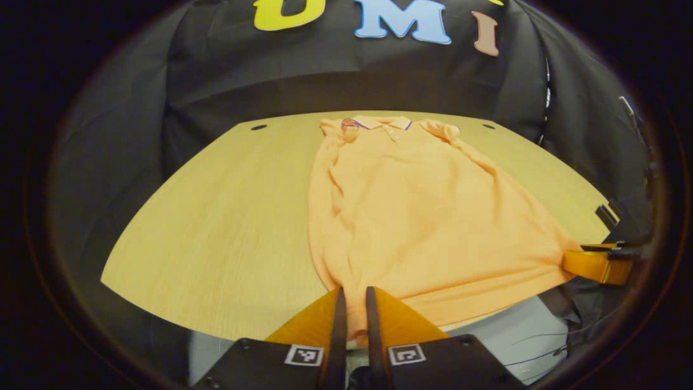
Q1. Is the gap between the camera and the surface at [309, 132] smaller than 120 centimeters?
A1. Yes

